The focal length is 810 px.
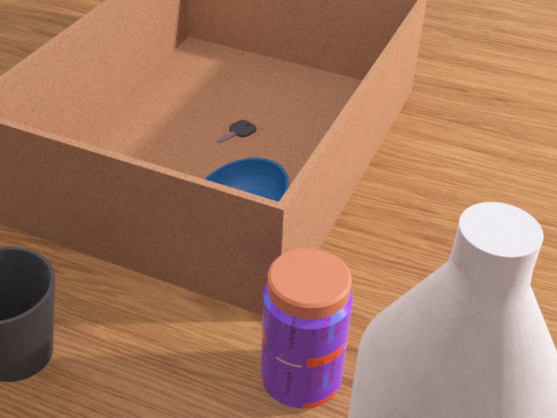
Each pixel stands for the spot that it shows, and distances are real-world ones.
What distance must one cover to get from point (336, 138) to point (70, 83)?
29.8 centimetres

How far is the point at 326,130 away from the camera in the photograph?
0.881 m

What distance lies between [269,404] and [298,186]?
165mm

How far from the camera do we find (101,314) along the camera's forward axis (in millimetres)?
668

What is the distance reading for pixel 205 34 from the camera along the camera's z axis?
101.9 centimetres

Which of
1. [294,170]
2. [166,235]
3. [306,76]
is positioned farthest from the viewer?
[306,76]

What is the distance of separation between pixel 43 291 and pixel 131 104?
13.32 inches

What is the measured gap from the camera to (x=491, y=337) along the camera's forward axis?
299mm

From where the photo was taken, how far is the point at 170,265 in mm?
684

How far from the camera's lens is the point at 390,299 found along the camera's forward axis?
0.694m

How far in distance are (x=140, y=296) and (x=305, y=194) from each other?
0.554ft

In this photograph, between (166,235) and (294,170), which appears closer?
(166,235)

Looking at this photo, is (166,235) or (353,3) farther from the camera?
(353,3)

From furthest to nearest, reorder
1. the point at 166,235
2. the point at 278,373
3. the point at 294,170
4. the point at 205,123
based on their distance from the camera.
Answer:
the point at 205,123 → the point at 294,170 → the point at 166,235 → the point at 278,373

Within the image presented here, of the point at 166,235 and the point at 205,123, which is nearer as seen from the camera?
the point at 166,235

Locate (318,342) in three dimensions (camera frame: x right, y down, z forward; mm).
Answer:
(27, 91, 551)

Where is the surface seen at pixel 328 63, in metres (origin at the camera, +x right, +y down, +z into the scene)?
(0.060, -0.174, 0.971)

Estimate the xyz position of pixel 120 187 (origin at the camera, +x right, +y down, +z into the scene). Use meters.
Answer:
(-0.128, -0.017, 0.652)

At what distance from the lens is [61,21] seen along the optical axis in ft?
3.467

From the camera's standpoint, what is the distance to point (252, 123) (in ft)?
2.891

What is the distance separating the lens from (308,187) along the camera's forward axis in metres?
0.639

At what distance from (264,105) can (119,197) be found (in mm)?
300

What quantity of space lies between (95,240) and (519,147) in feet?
1.521
